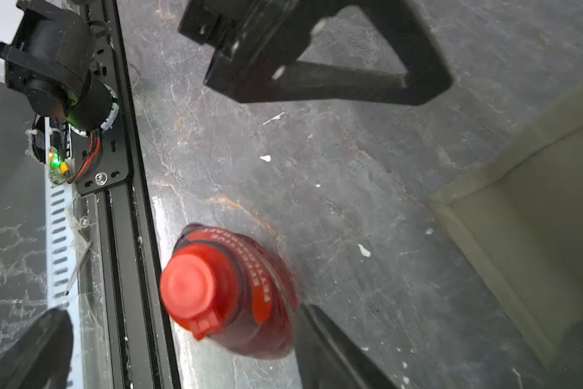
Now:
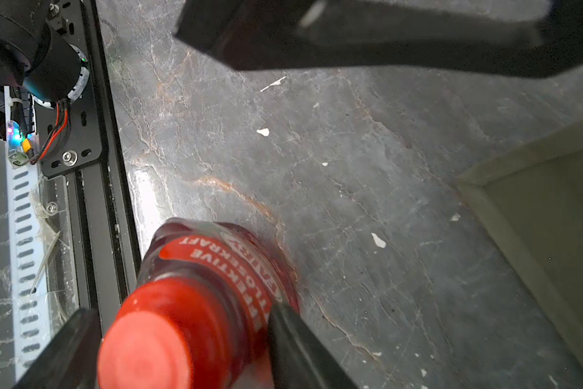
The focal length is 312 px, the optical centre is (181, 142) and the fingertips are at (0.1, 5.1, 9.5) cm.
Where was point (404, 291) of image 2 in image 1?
[387, 294]
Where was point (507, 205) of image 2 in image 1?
[470, 220]
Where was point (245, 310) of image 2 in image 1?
[249, 277]
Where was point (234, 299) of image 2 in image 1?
[243, 267]
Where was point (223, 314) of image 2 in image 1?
[234, 270]
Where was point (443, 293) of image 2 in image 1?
[420, 296]
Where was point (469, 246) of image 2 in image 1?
[441, 255]
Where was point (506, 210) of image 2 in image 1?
[470, 225]
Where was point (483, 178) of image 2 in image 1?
[450, 198]
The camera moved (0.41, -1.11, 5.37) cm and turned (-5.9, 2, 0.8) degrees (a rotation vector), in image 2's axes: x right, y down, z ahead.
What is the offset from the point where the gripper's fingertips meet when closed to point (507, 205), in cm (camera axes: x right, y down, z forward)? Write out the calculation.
Same point in image 1: (470, 220)
Lens distortion: small
Corrected for the turn = (470, 220) rotated by (5.9, -2, -0.8) degrees = (446, 181)
Parallax in x = 446 - 507 = -61 px
Pixels from centre = 446 - 181 = 265 px
Depth = (focal length * move right - pixels from centre * move ahead) / parallax = (312 * 0.41 - 265 * 5.37) / (-61) = (127.92 - 1423.05) / (-61) = -1295.13 / (-61) = 21.2 cm
Right of the camera ≈ 22.2 cm
Down from the camera ≈ 4.0 cm
Offset = (right, down, depth) - fingertips = (22.2, 4.0, 21.2) - (0.1, 5.1, 9.5) = (22.1, -1.1, 11.7) cm
Would the fingertips close on that exact spot? no
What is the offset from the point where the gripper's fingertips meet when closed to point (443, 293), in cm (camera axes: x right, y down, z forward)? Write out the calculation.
Same point in image 1: (420, 296)
Lens distortion: small
Corrected for the turn = (420, 296) rotated by (5.9, -2, -0.8) degrees = (395, 252)
Parallax in x = 395 - 443 = -48 px
Pixels from centre = 395 - 181 = 214 px
Depth = (focal length * move right - pixels from centre * move ahead) / parallax = (312 * 0.41 - 214 * 5.37) / (-48) = (127.92 - 1149.18) / (-48) = -1021.26 / (-48) = 21.3 cm
Right of the camera ≈ 18.0 cm
Down from the camera ≈ 9.6 cm
Offset = (right, down, depth) - fingertips = (18.0, 9.6, 21.3) - (0.1, 5.1, 9.5) = (17.9, 4.5, 11.8) cm
Would the fingertips close on that exact spot? no
